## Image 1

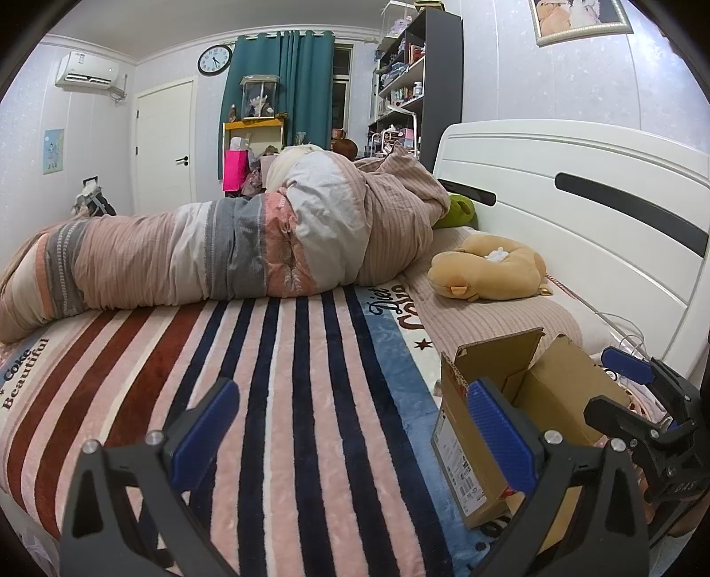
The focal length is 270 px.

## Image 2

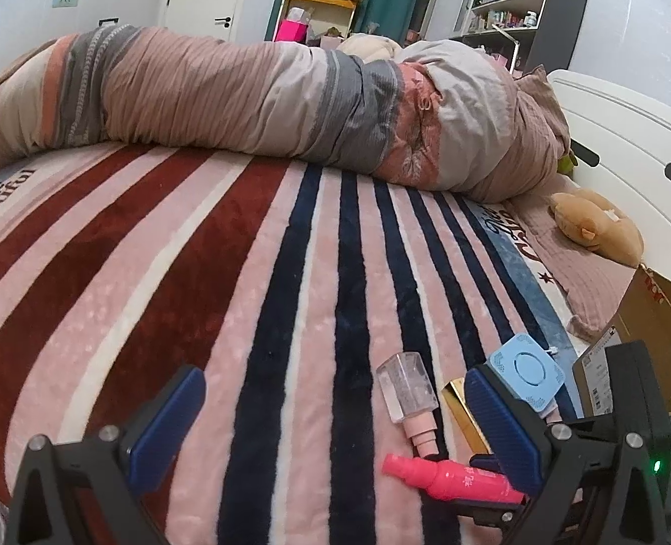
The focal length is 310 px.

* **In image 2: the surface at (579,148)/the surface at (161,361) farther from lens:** surface at (579,148)
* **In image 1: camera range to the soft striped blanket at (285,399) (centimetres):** 40.2
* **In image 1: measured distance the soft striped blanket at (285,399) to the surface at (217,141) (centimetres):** 304.8
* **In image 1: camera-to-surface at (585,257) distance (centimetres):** 52.5
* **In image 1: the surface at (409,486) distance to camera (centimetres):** 28.2
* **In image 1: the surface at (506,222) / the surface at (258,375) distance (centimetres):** 93.0
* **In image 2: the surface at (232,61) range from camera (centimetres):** 42.1
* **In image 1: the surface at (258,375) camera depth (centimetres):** 44.3
